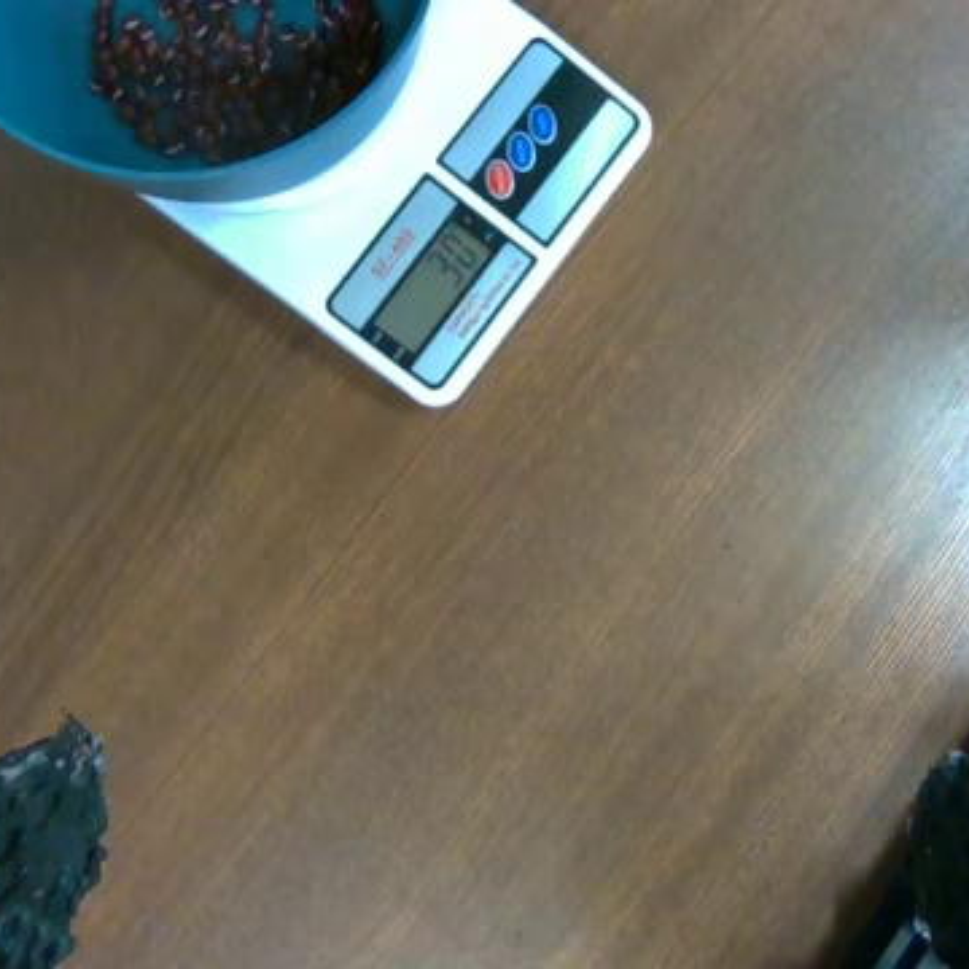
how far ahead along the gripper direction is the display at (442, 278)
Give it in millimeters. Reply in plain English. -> Looking down the gripper's axis, the fingertips are behind the display at (442, 278) by 276 millimeters.
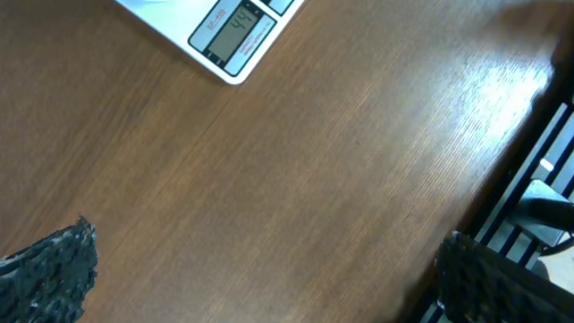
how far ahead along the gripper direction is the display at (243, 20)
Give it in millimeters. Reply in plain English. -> Looking down the gripper's axis, the fingertips are behind the display at (243, 20) by 279 millimeters.
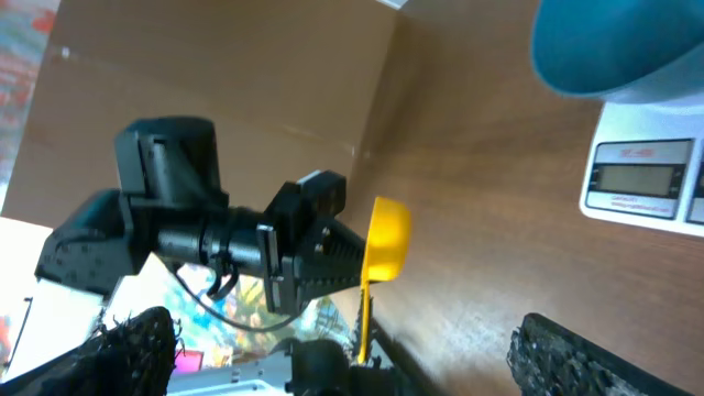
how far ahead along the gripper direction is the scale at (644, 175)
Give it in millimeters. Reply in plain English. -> Looking down the gripper's axis, the fingertips are behind the scale at (644, 175) by 175 millimeters.
